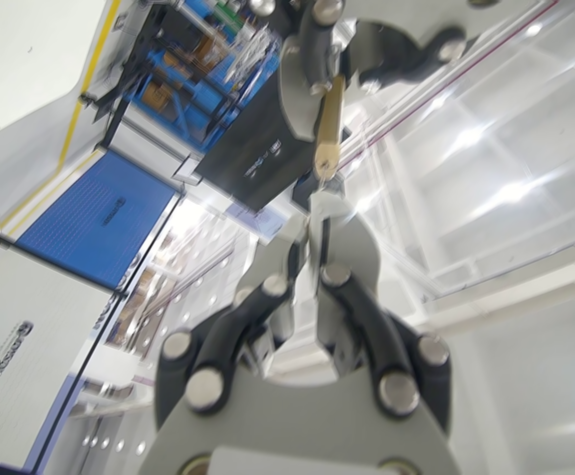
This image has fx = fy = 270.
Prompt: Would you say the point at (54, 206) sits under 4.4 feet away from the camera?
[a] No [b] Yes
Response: a

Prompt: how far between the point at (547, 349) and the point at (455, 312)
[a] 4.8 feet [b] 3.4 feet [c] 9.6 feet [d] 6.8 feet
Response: a

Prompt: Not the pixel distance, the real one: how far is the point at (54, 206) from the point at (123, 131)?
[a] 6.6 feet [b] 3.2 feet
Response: b

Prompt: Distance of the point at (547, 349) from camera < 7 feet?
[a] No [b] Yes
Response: a

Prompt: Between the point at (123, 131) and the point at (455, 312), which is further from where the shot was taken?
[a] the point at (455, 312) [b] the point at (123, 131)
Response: a

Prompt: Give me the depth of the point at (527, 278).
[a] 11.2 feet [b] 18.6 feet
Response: a

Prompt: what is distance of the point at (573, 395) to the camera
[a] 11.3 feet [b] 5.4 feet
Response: a

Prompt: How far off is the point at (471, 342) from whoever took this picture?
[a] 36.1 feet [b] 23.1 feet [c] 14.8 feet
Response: c

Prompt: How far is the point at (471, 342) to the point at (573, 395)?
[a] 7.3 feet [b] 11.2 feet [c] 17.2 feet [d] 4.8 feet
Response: d

